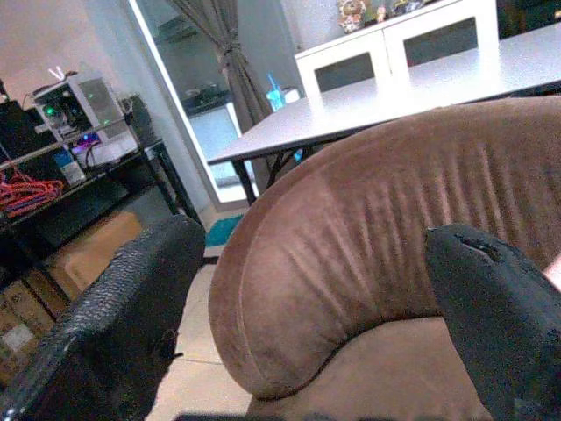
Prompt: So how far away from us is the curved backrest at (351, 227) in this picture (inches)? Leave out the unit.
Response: 27.5

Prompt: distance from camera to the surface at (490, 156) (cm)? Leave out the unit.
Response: 61.8

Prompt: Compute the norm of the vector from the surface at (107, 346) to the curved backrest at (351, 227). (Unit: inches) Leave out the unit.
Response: 26.0

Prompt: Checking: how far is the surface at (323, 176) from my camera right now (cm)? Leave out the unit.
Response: 72.4

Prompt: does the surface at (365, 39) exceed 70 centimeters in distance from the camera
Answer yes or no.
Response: yes

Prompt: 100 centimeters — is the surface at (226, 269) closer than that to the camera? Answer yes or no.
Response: yes

